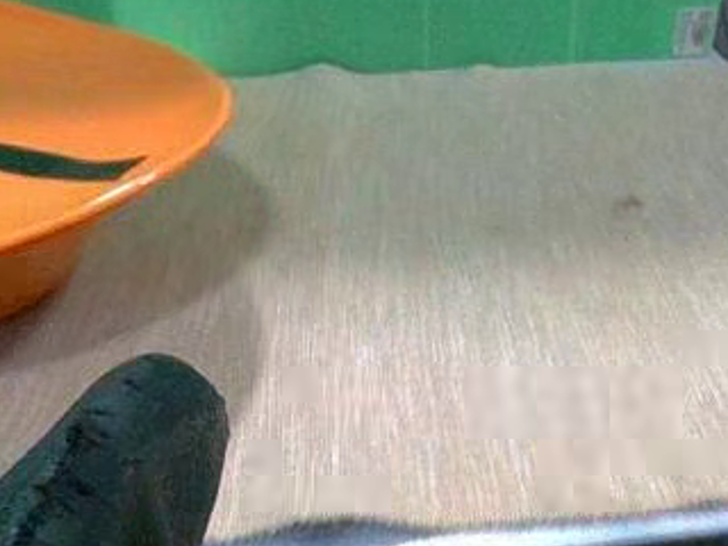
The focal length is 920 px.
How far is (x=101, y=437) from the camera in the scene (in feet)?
0.261

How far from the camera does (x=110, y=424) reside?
3.20 inches

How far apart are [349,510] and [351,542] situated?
0.010 m

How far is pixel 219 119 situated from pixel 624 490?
17.0cm

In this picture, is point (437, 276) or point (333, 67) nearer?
point (437, 276)

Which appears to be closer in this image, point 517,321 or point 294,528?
point 294,528

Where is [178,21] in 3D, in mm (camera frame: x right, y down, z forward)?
(-95, -130, 496)

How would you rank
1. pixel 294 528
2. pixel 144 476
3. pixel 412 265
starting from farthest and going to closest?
pixel 412 265, pixel 294 528, pixel 144 476

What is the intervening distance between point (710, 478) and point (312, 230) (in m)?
0.189

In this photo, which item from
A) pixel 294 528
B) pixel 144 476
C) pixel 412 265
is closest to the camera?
pixel 144 476

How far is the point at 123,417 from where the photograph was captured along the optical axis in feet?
0.273

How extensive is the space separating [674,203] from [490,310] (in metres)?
0.112

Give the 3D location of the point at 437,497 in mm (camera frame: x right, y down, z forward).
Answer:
(20, 62, 249)

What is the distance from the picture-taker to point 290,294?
1.108 ft

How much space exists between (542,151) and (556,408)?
18.0cm

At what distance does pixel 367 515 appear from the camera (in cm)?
24.5

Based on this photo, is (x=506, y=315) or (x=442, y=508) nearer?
(x=442, y=508)

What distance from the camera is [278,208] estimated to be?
394 millimetres

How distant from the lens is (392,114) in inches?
18.29

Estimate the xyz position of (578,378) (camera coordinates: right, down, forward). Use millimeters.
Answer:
(69, 34, 288)

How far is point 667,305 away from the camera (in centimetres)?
31.9

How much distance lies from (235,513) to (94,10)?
33.1 cm

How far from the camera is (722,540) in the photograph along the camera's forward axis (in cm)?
23.8
